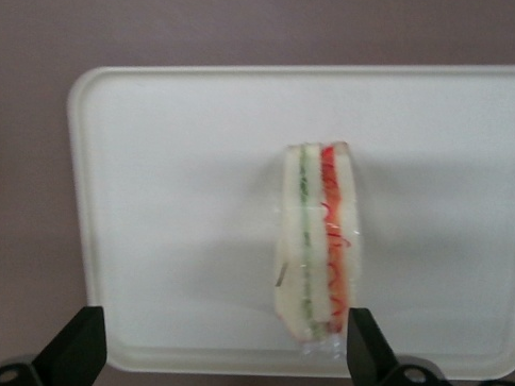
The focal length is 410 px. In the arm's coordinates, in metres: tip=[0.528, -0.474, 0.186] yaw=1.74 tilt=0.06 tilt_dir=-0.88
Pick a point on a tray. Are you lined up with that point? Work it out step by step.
Tray: at (178, 146)
Spot straight below the gripper: (255, 201)
Offset right in the picture ≈ -0.062 m
Offset up in the picture ≈ 0.046 m
Picture right, in the arm's axes = (cos(yaw), sin(yaw)) = (cos(1.74), sin(1.74)) = (-0.168, 0.986)
Picture up, in the arm's axes = (-sin(yaw), cos(yaw)) = (-0.986, -0.168)
Move = offset right · picture right + offset up · picture up = -0.062 · (-0.168, 0.986) + 0.046 · (-0.986, -0.168) = (-0.035, -0.069) m
Target = tip + move = (0.528, -0.474) + (-0.035, -0.069) = (0.493, -0.543) m
Length of the move = √((-0.035)² + (-0.069)²) = 0.077 m
Lined up (within 0.02 m)? 0.077 ≥ 0.02, so no
